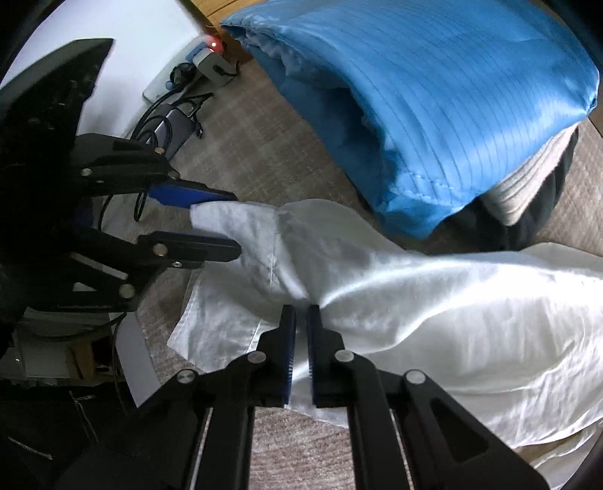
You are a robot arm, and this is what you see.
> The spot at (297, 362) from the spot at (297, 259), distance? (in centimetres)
About 5.7 centimetres apart.
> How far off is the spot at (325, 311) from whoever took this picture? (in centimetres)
Somewhere near 11.7 centimetres.
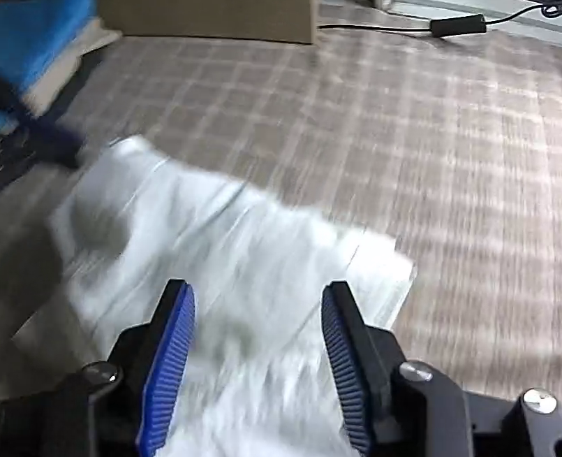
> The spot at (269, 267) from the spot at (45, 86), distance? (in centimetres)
About 35.1 centimetres apart.
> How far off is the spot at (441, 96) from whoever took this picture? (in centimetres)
Somewhere near 40.3 centimetres.
